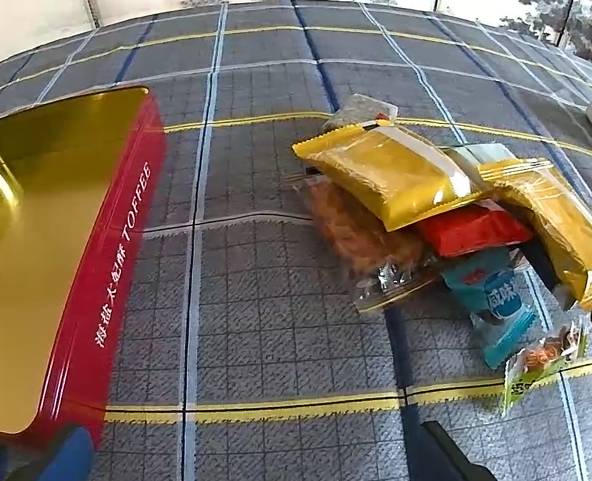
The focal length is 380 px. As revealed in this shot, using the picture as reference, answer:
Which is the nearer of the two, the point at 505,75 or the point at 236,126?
the point at 236,126

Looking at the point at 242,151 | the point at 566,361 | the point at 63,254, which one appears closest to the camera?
the point at 566,361

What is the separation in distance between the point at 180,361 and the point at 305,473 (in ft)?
0.260

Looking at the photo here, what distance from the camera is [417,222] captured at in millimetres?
188

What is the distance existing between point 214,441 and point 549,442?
6.74 inches

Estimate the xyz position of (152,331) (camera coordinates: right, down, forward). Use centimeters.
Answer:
(-7.2, 4.5, 18.0)

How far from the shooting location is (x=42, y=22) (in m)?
0.787

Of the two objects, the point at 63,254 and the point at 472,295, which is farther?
the point at 63,254

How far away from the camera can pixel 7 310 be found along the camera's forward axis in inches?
7.25

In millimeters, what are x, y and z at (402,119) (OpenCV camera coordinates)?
(90, -104, 305)

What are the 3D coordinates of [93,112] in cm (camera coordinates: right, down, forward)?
(-14.7, -10.4, 25.1)

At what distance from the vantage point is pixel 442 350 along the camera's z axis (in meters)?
0.177

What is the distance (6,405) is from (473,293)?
9.89 inches

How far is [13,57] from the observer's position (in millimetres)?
478

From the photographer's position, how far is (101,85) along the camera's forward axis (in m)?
0.353

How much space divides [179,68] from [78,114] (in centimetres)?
14.4

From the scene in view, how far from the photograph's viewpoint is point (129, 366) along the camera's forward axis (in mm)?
167

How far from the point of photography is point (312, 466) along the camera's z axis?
0.141m

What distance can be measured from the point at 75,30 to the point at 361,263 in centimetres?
111.6

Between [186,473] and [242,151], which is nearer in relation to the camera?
[186,473]

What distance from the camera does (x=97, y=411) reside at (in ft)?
0.471

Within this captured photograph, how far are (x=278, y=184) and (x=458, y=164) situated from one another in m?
0.114

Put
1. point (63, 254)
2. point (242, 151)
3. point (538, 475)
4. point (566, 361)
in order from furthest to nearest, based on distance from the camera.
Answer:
point (242, 151), point (63, 254), point (566, 361), point (538, 475)
